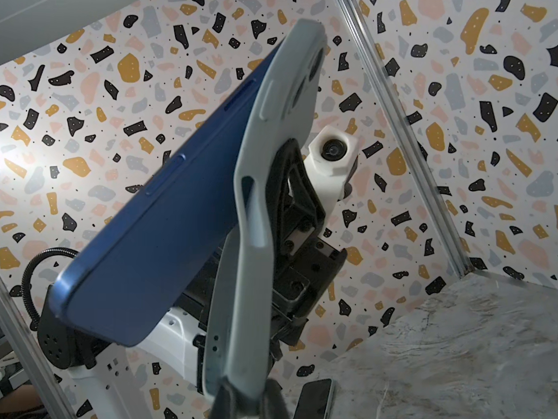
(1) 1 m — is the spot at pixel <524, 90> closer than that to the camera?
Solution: Yep
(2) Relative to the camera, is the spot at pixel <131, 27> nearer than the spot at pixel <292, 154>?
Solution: Nope
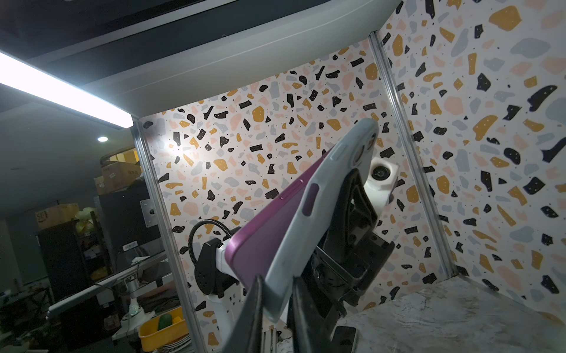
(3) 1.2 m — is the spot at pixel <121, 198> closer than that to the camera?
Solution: Yep
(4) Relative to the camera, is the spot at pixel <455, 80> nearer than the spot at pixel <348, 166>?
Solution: Nope
